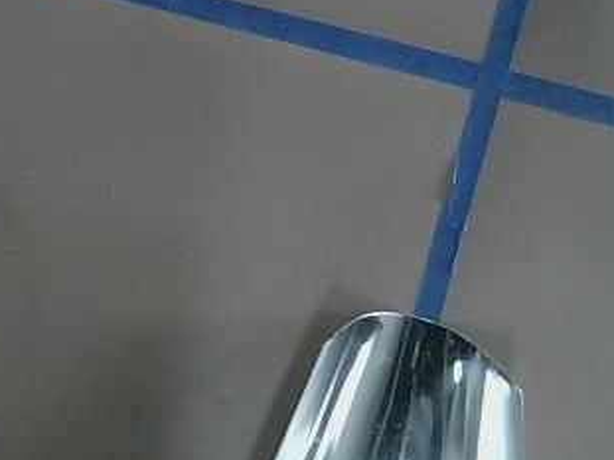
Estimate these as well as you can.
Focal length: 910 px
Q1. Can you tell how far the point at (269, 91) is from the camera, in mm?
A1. about 329 mm

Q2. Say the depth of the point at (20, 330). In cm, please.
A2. about 33.0 cm

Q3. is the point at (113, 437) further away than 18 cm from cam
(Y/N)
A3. Y

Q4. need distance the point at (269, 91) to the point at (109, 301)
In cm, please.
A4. about 9.6 cm

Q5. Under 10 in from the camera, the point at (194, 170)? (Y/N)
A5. N

